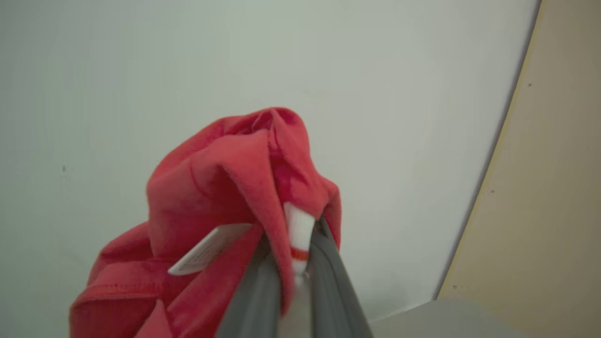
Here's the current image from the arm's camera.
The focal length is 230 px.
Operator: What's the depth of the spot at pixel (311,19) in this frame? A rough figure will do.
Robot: Approx. 0.41 m
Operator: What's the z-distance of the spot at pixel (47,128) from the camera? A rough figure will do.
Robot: Approx. 0.31 m
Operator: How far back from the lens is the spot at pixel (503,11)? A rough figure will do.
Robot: Approx. 0.53 m
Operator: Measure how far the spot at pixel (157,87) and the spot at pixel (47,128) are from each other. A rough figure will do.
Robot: Approx. 0.16 m
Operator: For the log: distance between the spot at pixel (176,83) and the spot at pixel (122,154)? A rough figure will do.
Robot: Approx. 0.14 m
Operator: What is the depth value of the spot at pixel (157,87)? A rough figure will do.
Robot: Approx. 0.35 m
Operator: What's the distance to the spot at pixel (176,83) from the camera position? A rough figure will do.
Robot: Approx. 0.36 m
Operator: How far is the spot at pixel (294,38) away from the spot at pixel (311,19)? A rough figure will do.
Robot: Approx. 0.05 m
